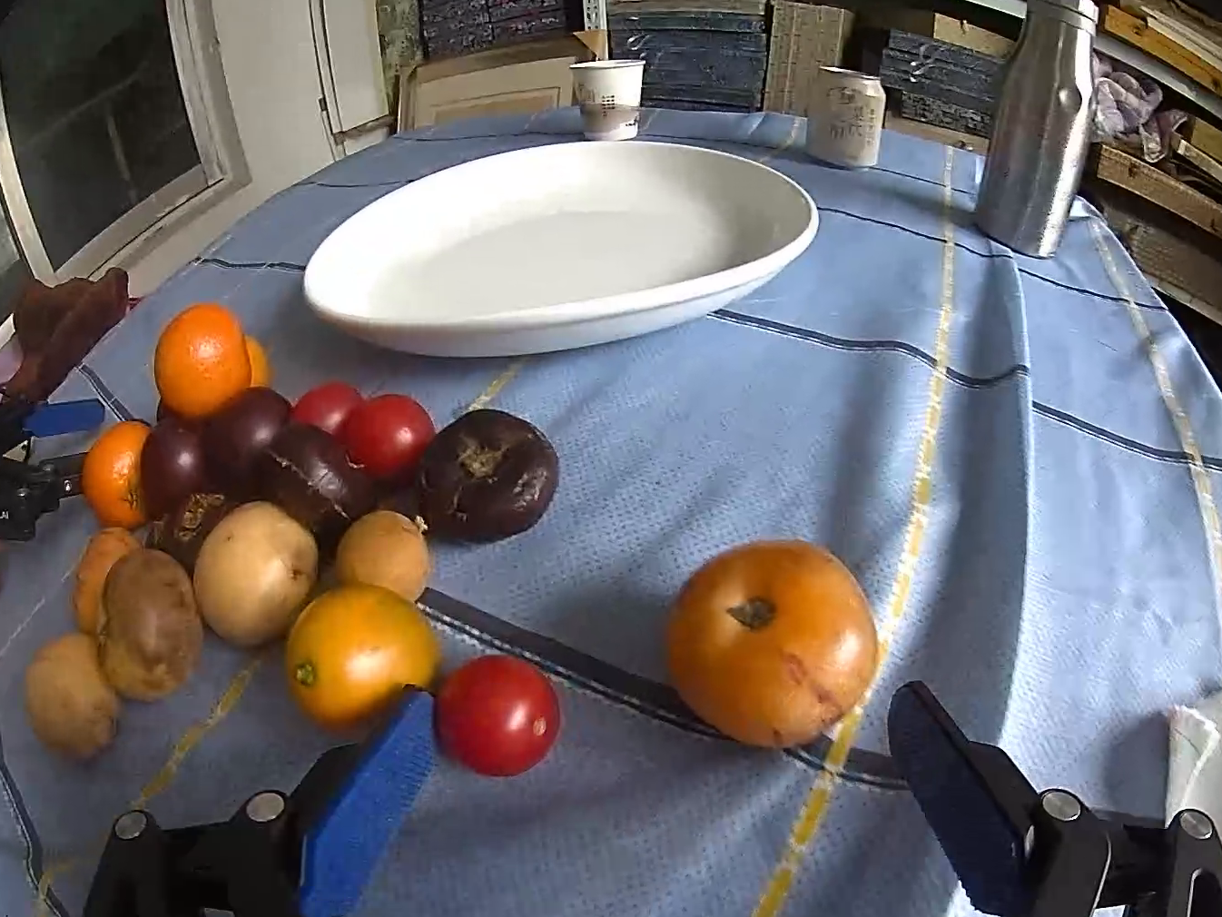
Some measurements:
Q1. Kindly provide the distance between the can located at (847, 103) and the orange located at (202, 361).
A. 82.1cm
B. 26.0cm
C. 46.3cm
D. 14.7cm
A1. C. 46.3cm

Q2. Estimate the large orange-brown persimmon located at (772, 627)'s real width, not how big it looks in the image.
A. 1.5cm
B. 4.1cm
C. 0.9cm
D. 2.5cm
A2. B. 4.1cm

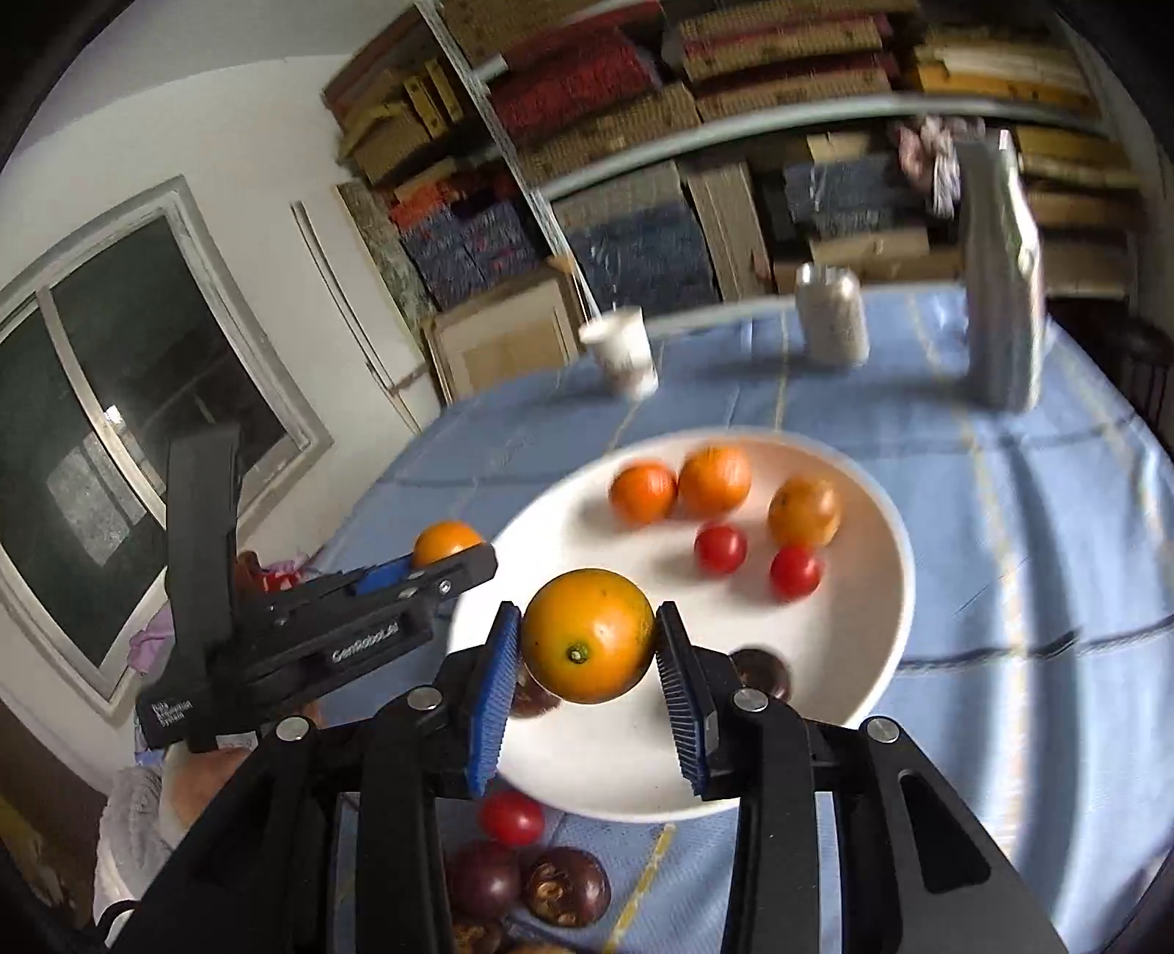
Q3. Kindly provide the distance between the white oval plate located at (605, 759) and the dark fruit located at (569, 889).
A. 3.8cm
B. 6.7cm
A3. B. 6.7cm

Q4. Estimate the red tomato located at (719, 548)'s real width, not how big it looks in the image.
A. 1.7cm
B. 2.9cm
A4. B. 2.9cm

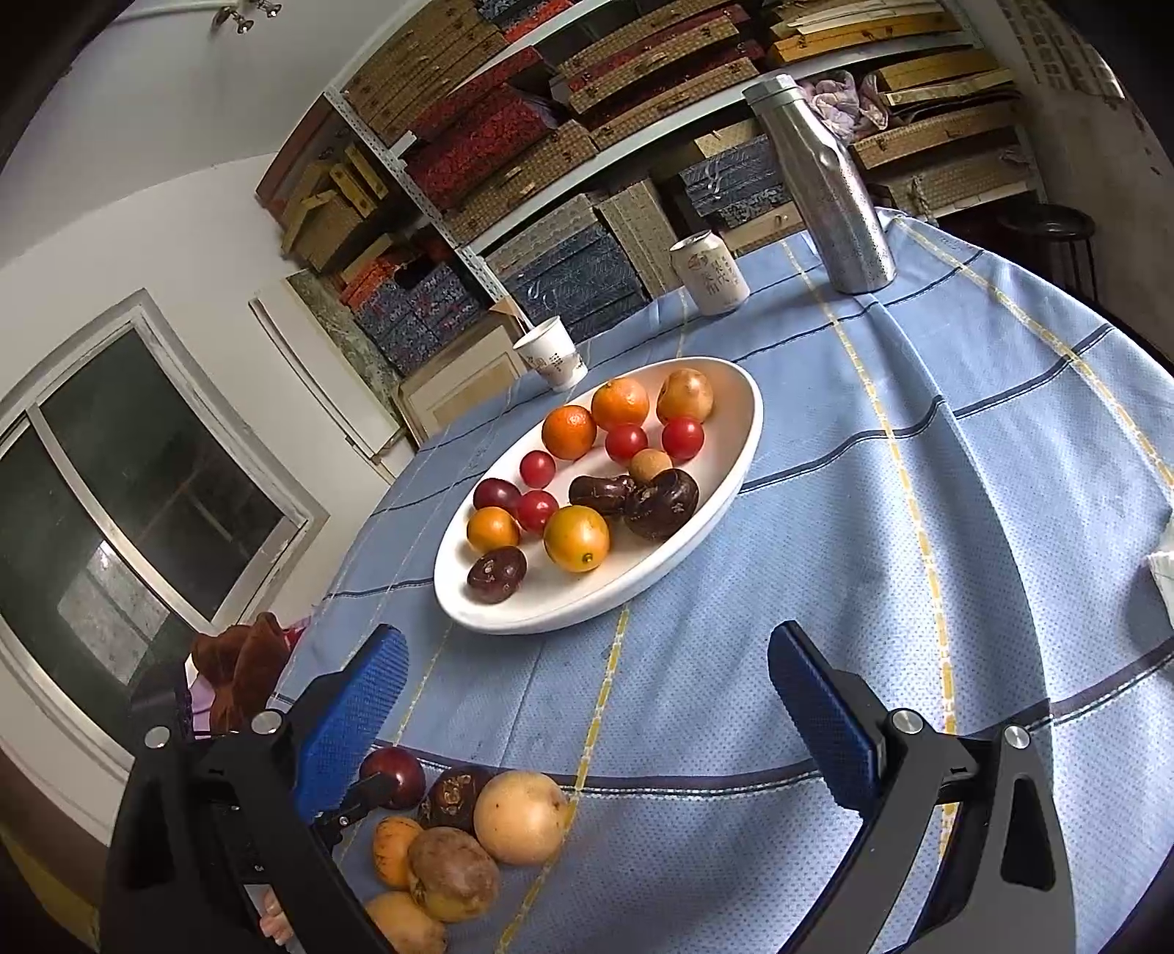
Q5. Kindly provide the distance between the white oval plate located at (540, 597) and the yellow fruit located at (577, 538).
A. 3.2cm
B. 5.1cm
C. 8.1cm
A5. B. 5.1cm

Q6. Estimate the yellow fruit located at (577, 538)'s real width, not how big it looks in the image.
A. 2.4cm
B. 3.7cm
C. 1.6cm
D. 1.1cm
A6. B. 3.7cm

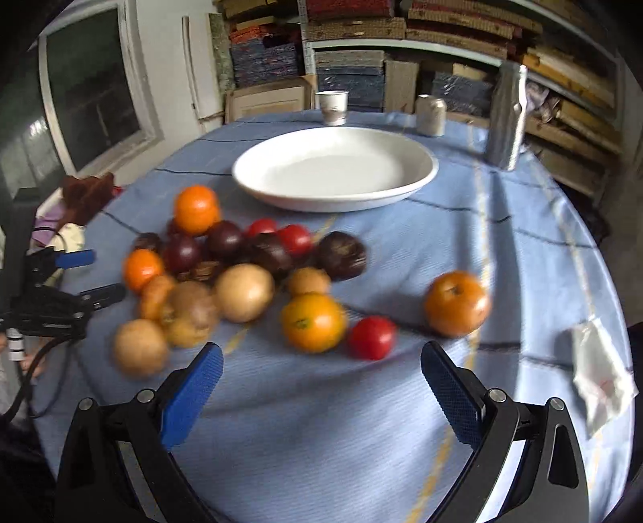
Q7. Kindly provide the distance between the paper cup located at (333, 102) and the plain white plate located at (324, 169).
A. 147.8cm
B. 50.0cm
C. 29.1cm
D. 86.0cm
A7. C. 29.1cm

Q8. Estimate the orange located at (313, 320)'s real width, not how big it looks in the image.
A. 3.7cm
B. 2.0cm
A8. A. 3.7cm

